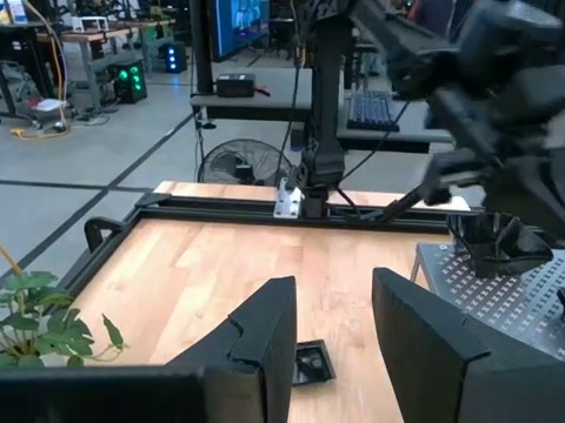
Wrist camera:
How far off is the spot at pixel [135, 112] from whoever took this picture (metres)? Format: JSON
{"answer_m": 4.55}
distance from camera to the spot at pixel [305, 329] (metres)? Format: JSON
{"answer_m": 0.54}
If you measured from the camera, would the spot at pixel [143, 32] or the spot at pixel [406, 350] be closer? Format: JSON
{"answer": "spot at pixel [406, 350]"}
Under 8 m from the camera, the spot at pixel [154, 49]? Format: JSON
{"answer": true}
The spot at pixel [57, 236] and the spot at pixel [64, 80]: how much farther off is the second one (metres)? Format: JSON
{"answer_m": 1.64}
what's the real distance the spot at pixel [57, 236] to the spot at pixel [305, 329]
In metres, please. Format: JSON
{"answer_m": 2.19}
